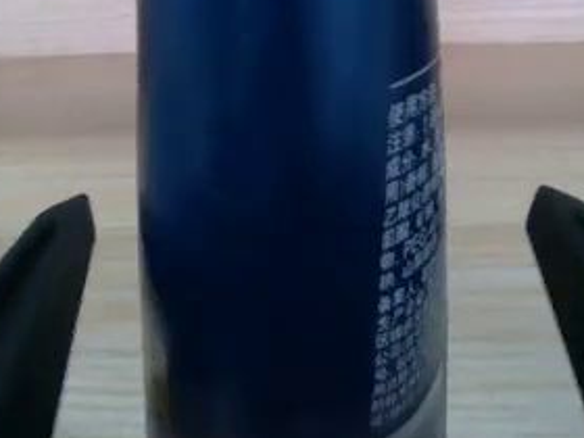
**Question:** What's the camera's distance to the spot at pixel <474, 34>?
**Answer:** Approximately 45.3 centimeters.

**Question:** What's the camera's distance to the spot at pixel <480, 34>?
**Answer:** Approximately 45.3 centimeters.

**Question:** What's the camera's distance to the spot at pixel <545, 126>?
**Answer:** Approximately 33.1 centimeters.

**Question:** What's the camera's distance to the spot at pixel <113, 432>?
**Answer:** Approximately 17.9 centimeters.

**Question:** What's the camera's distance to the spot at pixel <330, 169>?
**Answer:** Approximately 8.3 centimeters.

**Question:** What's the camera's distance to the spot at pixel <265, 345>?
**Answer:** Approximately 9.2 centimeters.

